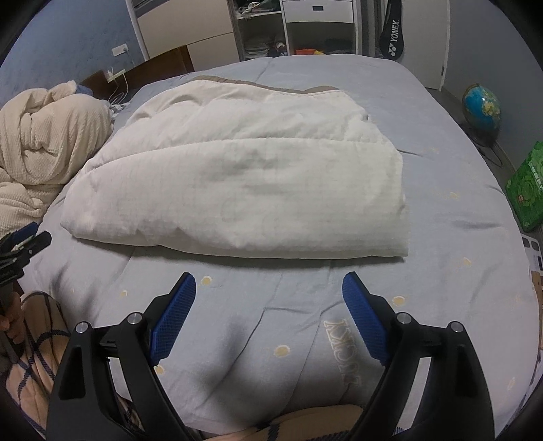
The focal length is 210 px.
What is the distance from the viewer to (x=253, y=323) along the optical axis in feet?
0.60

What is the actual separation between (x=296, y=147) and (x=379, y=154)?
0.09 m

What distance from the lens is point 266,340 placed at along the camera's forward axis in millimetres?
173

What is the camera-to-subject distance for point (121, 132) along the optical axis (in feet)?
0.84

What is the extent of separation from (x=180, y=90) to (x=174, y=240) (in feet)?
0.79

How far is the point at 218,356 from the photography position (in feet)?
0.55

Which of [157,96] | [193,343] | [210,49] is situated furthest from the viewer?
[210,49]

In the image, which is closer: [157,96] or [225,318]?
[225,318]

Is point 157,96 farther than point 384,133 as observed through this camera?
No

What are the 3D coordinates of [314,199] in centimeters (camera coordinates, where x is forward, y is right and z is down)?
(18.1, 3.7, -1.8)

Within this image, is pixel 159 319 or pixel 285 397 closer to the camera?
pixel 159 319

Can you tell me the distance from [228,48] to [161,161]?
1.55 metres

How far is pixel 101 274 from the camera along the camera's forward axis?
0.766ft

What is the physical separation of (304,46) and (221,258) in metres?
1.90

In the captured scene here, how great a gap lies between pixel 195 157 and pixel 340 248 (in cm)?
16.4

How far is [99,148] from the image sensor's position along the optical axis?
1.984 ft

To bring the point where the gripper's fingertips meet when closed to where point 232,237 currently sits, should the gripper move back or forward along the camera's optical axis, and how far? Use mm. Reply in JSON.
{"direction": "forward", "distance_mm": 63}

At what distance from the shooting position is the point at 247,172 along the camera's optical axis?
18.8 cm

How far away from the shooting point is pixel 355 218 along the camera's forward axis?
0.18 m

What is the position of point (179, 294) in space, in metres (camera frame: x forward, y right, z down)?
(0.088, -0.044, 0.036)

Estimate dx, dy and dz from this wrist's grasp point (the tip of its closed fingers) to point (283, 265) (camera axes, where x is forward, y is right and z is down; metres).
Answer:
(0.087, 0.011, 0.011)

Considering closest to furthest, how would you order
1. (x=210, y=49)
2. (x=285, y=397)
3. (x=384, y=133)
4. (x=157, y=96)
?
(x=285, y=397)
(x=157, y=96)
(x=384, y=133)
(x=210, y=49)

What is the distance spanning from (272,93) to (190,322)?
0.31 m

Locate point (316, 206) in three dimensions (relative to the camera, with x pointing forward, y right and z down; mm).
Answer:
(181, 40, -12)

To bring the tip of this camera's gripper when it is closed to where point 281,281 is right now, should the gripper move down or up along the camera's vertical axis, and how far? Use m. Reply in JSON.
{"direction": "down", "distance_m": 0.025}

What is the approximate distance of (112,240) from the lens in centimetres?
22.3

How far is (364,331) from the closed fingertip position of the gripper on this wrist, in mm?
67
